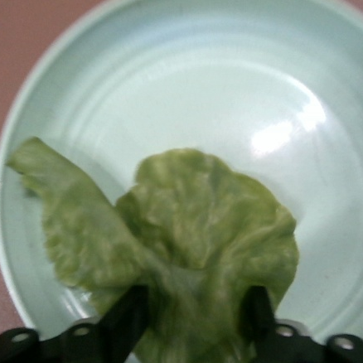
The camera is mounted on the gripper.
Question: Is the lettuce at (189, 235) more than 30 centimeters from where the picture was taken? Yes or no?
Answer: No

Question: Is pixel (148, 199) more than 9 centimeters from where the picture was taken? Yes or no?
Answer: Yes

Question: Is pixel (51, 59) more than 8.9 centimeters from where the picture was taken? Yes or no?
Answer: Yes

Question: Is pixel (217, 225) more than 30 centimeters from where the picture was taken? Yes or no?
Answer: No

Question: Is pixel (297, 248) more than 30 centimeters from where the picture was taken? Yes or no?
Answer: No

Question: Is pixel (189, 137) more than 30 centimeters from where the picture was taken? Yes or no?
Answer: No

